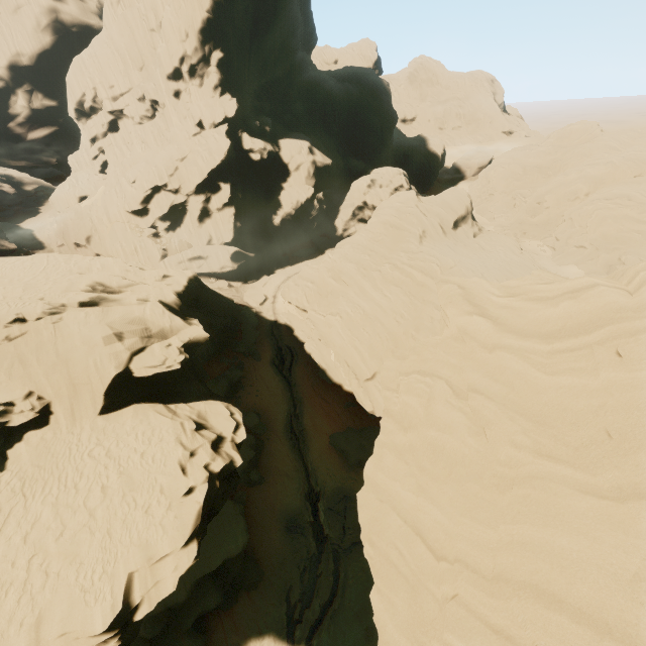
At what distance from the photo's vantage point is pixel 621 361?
763 centimetres

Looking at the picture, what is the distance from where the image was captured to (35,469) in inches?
558

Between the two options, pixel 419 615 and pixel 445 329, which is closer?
pixel 419 615

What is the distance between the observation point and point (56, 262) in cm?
2936

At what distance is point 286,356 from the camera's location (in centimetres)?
4097

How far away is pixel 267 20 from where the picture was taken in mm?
47781

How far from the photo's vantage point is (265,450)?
32.2 metres

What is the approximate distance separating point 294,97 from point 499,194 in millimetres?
43643

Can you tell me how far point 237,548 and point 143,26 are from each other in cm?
7441

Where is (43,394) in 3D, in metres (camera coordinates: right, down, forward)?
(-14.04, 3.58, 16.25)

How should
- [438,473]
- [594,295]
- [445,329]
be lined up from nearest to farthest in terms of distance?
[594,295] < [438,473] < [445,329]

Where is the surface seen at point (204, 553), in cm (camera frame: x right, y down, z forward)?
(-795, 1545, 2164)

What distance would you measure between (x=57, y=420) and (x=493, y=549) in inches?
744

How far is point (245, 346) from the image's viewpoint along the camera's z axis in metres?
39.2

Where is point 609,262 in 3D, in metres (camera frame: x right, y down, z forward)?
(35.80, -7.51, 40.41)

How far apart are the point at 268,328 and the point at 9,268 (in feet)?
84.9

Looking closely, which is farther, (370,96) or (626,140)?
(370,96)

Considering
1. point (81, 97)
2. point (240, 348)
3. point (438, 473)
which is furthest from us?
point (81, 97)

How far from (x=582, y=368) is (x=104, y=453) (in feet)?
59.2

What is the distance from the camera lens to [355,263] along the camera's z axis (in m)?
38.3

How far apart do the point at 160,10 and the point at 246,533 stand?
7187 cm

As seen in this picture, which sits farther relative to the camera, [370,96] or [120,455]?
[370,96]

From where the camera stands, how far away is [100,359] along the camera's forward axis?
16.6 metres
